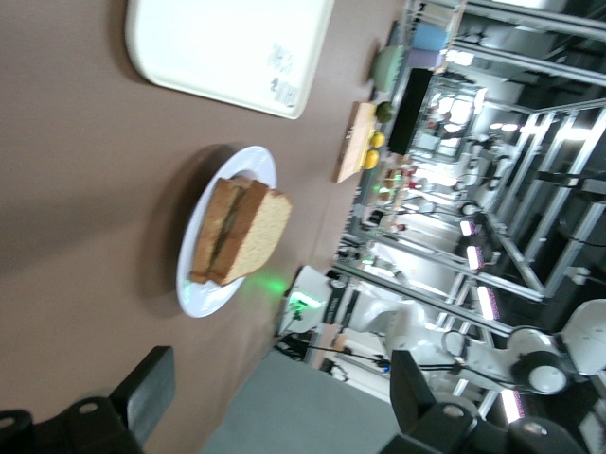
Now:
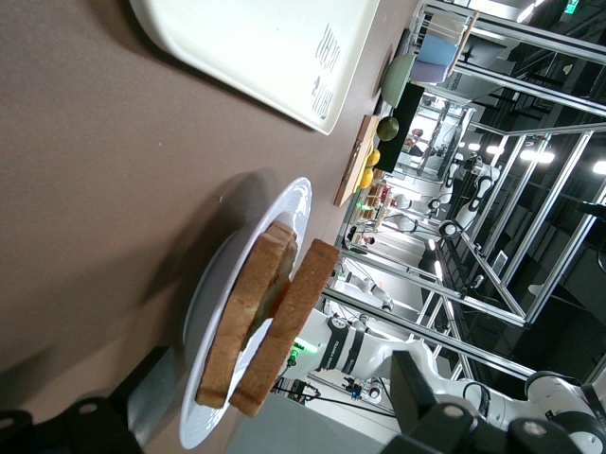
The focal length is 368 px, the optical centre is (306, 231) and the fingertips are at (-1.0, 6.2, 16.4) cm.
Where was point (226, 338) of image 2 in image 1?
[204, 240]
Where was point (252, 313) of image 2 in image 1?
[217, 224]
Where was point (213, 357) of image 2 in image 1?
[197, 252]
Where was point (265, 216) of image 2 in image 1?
[223, 166]
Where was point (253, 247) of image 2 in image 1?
[216, 184]
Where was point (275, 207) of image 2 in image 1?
[231, 162]
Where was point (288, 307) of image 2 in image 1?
[239, 220]
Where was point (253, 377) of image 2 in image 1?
[220, 263]
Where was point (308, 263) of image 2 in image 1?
[250, 193]
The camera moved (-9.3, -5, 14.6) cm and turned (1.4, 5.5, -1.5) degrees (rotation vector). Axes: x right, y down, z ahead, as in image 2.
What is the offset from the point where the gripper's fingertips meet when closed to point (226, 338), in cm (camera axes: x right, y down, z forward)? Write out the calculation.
In image 1: (204, 240)
Lens distortion: small
With the camera's turn undone = (204, 240) rotated by (-1.4, -5.5, 1.5) degrees = (164, 246)
Shift in y = 246 - 338 = -92 px
Pixels from centre = 246 - 231 = 15 px
Depth = (focal length * move down - pixels from centre * move ahead) / shift = (368 * (-5) - 15 * 14.6) / (-92) = (-1840 - 219) / (-92) = -2059 / (-92) = 22.4 cm
Right of the camera = (x - centre x) * depth / focal length = (226 - 306) * 22.4 / 368 = -4.9 cm
Down from the camera = (y - centre y) * depth / focal length = (338 - 231) * 22.4 / 368 = 6.5 cm
From the fingertips = (right, down, depth) - fingertips = (-4.9, 6.5, 22.4) - (-1.0, 6.2, 16.4) = (-3.9, 0.3, 6.0) cm
Between the fingers? no
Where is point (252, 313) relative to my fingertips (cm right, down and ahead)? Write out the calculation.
In image 1: (217, 224)
Lens distortion: small
With the camera's turn undone = (217, 224) rotated by (-1.4, -5.5, 1.5) degrees = (179, 230)
Shift in y = 230 - 313 = -83 px
Pixels from centre = 230 - 231 = -1 px
Depth = (focal length * move down - pixels from centre * move ahead) / shift = (368 * (-5) - (-1) * 14.6) / (-83) = (-1840 - (-14.6)) / (-83) = -1825.4 / (-83) = 22.0 cm
Right of the camera = (x - centre x) * depth / focal length = (252 - 306) * 22.0 / 368 = -3.2 cm
Down from the camera = (y - centre y) * depth / focal length = (313 - 231) * 22.0 / 368 = 4.9 cm
From the fingertips = (right, down, depth) - fingertips = (-3.2, 4.9, 22.0) - (-1.0, 6.2, 16.4) = (-2.2, -1.3, 5.6) cm
Between the fingers? no
